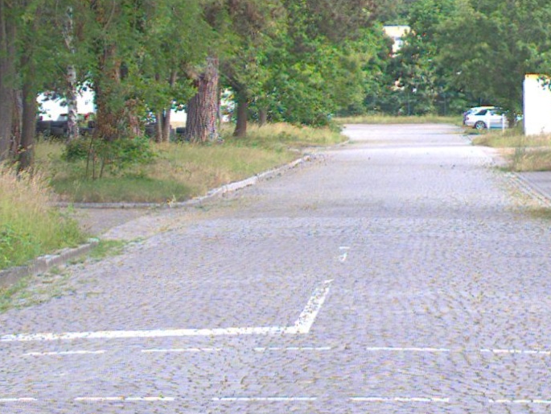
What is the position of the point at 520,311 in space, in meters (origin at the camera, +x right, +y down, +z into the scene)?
(1.80, 0.76, 20.23)

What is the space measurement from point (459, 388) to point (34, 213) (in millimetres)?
15219

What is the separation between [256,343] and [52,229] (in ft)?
34.0

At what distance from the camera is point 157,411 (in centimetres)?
1353

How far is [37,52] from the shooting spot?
4492 cm

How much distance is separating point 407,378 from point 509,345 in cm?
238

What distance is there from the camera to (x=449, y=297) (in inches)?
849

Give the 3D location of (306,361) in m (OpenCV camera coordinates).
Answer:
(0.18, 0.89, 16.12)

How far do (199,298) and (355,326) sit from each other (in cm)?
330

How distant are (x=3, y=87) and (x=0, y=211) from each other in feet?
67.3

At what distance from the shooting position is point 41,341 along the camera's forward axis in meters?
18.0

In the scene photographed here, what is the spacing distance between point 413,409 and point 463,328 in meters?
5.05

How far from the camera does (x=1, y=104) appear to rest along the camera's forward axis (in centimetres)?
4663

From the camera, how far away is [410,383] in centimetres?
1498

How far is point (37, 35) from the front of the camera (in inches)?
1846

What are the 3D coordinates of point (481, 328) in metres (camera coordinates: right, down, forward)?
(1.39, 0.81, 18.65)

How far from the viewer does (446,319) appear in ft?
63.7

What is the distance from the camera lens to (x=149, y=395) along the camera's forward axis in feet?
47.5
